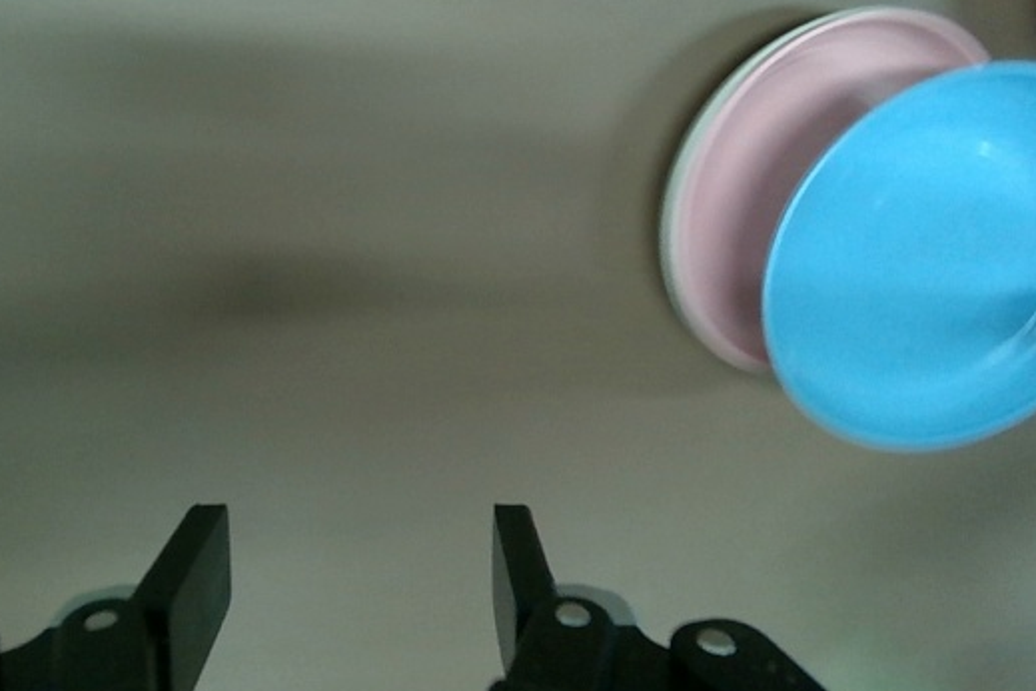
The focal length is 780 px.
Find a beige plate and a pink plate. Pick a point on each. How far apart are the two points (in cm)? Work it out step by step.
Beige plate: pixel (673, 232), depth ≈ 40.3 cm
Pink plate: pixel (749, 202), depth ≈ 41.4 cm
Offset across the image ≈ 4.8 cm
Depth offset = 41.4 - 40.3 = 1.1 cm
Total distance = √(offset across the image² + depth offset²) = √(4.8² + 1.1²) = 4.9 cm
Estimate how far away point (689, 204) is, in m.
0.402
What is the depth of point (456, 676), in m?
0.503
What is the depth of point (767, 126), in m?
0.401
